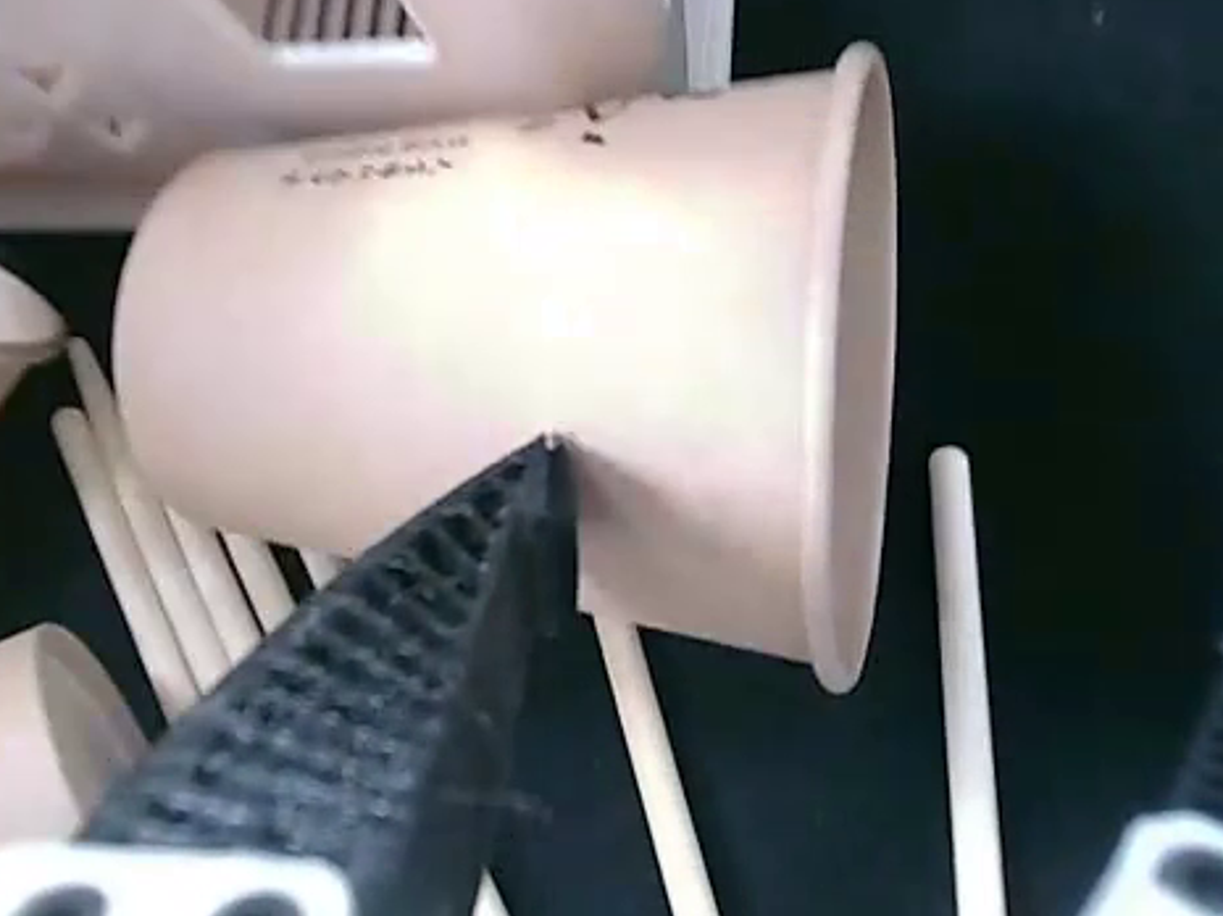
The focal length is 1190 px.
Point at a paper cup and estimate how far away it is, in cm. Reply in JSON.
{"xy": [653, 282], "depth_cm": 12.5}
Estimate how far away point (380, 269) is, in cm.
14.0
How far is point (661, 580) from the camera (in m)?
0.13
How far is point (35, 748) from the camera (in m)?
0.14
